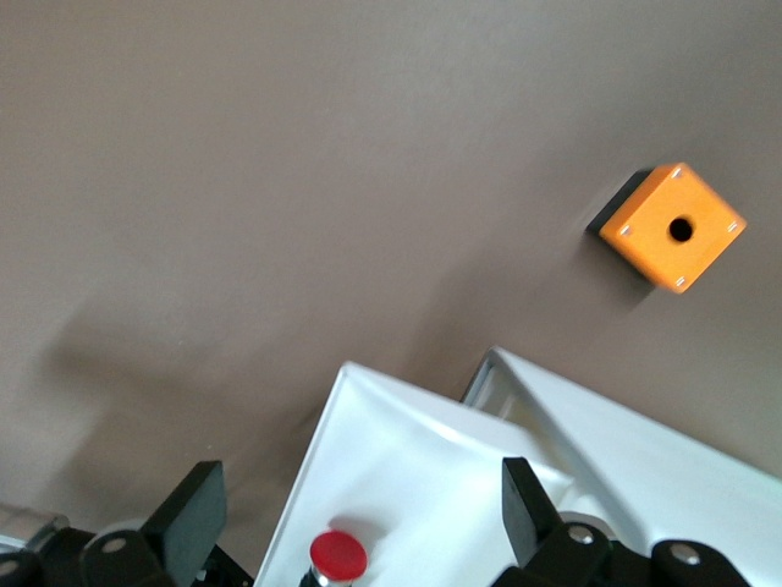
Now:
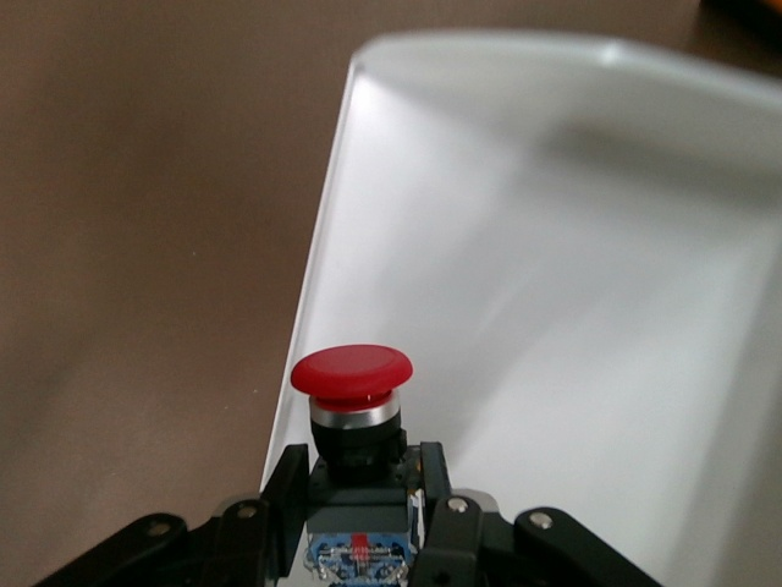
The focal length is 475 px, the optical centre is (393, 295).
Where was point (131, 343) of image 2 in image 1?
[121, 397]
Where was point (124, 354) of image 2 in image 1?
[115, 403]
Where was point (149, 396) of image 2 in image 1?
[129, 437]
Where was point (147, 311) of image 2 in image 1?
[137, 376]
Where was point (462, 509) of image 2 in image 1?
on the gripper
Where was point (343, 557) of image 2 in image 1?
out of view
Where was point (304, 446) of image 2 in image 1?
on the gripper
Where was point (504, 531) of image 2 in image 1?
on the gripper
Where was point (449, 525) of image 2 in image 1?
on the gripper
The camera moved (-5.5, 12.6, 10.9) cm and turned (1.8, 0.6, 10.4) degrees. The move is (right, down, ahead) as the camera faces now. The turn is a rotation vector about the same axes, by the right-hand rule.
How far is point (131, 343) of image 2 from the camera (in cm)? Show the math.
In image 1: (121, 397)
Lens distortion: small
Corrected for the turn = (121, 397) rotated by (-1.8, -0.6, -10.4) degrees = (137, 462)
Disparity in y = 462 - 343 = 119 px
Pixels from centre = 462 - 295 = 167 px
Depth = (focal length × move down - pixels from centre × move ahead) / disparity = (475 × 12.6 - 167 × 10.9) / 119 = (5985 - 1820.3) / 119 = 4164.7 / 119 = 35.0 cm
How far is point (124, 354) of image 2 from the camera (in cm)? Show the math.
In image 1: (115, 403)
Lens distortion: small
Corrected for the turn = (115, 403) rotated by (-1.8, -0.6, -10.4) degrees = (132, 469)
Disparity in y = 469 - 354 = 115 px
Pixels from centre = 469 - 295 = 174 px
Depth = (focal length × move down - pixels from centre × move ahead) / disparity = (475 × 12.6 - 174 × 10.9) / 115 = (5985 - 1896.6) / 115 = 4088.4 / 115 = 35.6 cm
